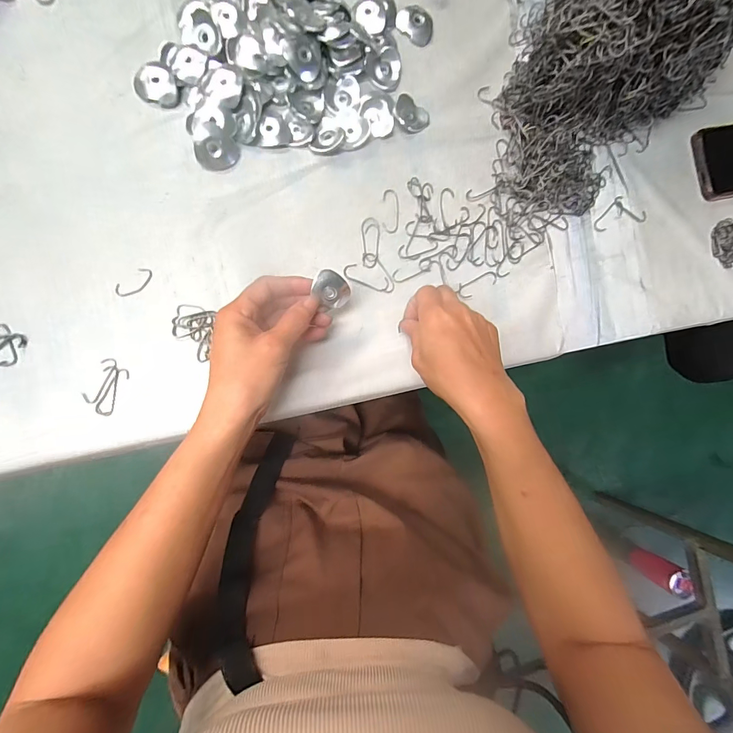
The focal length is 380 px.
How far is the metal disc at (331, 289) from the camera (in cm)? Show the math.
Edges: (330, 269), (330, 309)
True size ≈ 3.3 cm
Size in pixels = 309 - 269 = 40 px
Depth = focal length * true size / size in pixels = 380 * 3.3 / 40 = 31.4 cm
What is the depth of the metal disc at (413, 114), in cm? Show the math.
Edges: (397, 99), (427, 127)
True size ≈ 4.0 cm
Size in pixels = sqrt((427 - 397)^2 + (127 - 99)^2) = 41 px
Depth = focal length * true size / size in pixels = 380 * 4.0 / 41 = 37.1 cm
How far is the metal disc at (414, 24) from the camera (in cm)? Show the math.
Edges: (416, 5), (416, 46)
True size ≈ 4.1 cm
Size in pixels = 46 - 5 = 41 px
Depth = focal length * true size / size in pixels = 380 * 4.1 / 41 = 38.0 cm
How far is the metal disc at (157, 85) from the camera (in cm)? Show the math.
Edges: (159, 61), (159, 107)
True size ≈ 4.0 cm
Size in pixels = 107 - 61 = 46 px
Depth = focal length * true size / size in pixels = 380 * 4.0 / 46 = 33.0 cm
